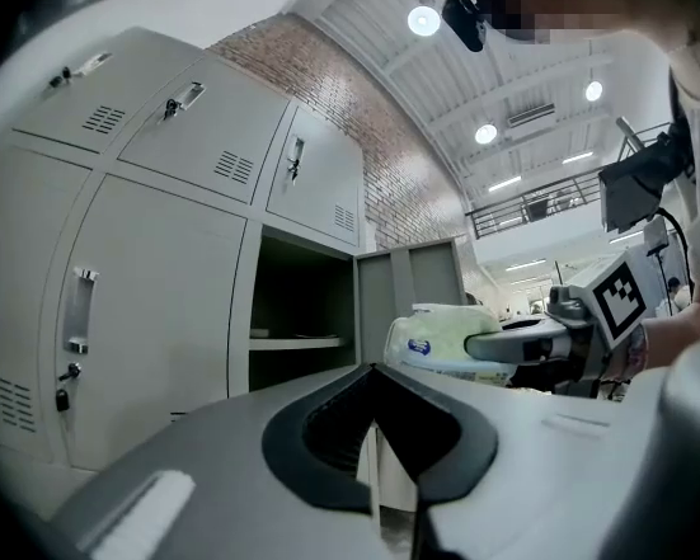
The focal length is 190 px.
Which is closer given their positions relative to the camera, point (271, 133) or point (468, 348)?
point (468, 348)

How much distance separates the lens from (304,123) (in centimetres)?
46.8

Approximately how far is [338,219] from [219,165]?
0.978ft

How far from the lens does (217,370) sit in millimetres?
242

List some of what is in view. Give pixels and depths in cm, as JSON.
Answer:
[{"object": "pack", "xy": [442, 335], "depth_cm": 19.5}, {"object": "open locker", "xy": [296, 321], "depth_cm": 65.5}]

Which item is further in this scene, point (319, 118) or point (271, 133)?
point (319, 118)

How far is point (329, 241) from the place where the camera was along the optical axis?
0.453 metres

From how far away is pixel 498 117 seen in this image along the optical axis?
8.247 ft

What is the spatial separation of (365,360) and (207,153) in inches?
21.47

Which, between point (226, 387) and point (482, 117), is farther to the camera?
point (482, 117)

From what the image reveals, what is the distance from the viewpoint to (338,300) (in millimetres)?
542

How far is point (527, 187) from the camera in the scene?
126.86 inches

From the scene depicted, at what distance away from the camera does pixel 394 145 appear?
1993 millimetres

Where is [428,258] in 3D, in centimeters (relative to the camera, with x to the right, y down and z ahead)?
(18.5, -5.1, 42.5)

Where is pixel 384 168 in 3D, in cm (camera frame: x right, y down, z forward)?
(31.3, -107.4, 165.3)

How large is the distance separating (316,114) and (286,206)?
1.353ft

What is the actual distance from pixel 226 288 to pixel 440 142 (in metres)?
4.874

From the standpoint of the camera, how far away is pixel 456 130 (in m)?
3.054
